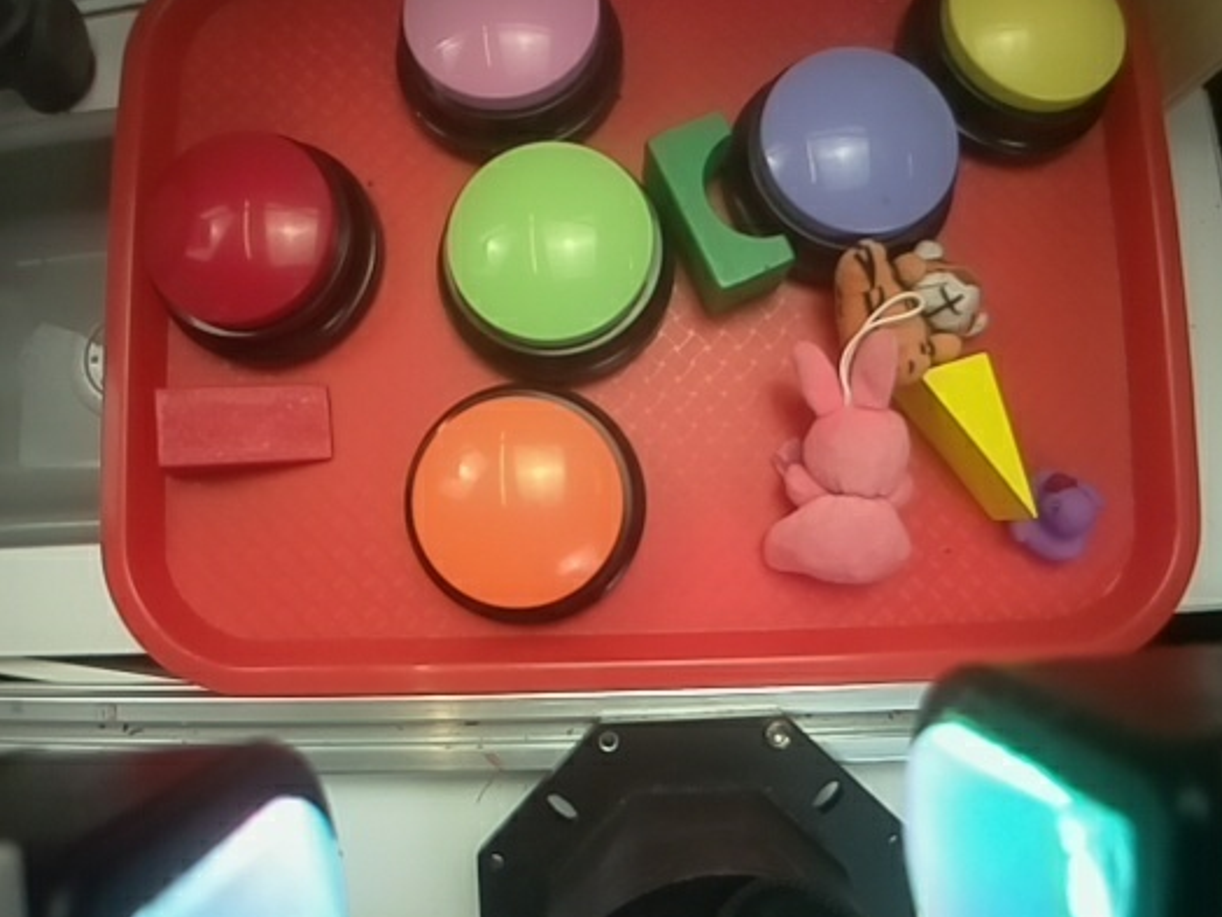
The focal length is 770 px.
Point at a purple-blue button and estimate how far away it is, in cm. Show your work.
Pixel: (854, 145)
Opposite edges: (747, 147), (959, 147)
Apparent size = 959 - 747 = 212 px
Real size ≈ 7.5 cm
Depth = focal length × real size / apparent size = 770 × 7.5 / 212 = 27.2 cm
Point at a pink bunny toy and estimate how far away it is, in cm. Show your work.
Pixel: (840, 474)
Opposite edges: (837, 369), (837, 582)
Apparent size = 582 - 369 = 213 px
Real size ≈ 7.3 cm
Depth = focal length × real size / apparent size = 770 × 7.3 / 213 = 26.4 cm
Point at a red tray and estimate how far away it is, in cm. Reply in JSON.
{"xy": [693, 607], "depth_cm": 29.1}
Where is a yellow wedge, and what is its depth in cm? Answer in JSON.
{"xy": [973, 432], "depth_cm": 26.3}
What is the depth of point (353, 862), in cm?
28.4
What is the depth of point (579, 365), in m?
0.279
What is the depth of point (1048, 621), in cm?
29.1
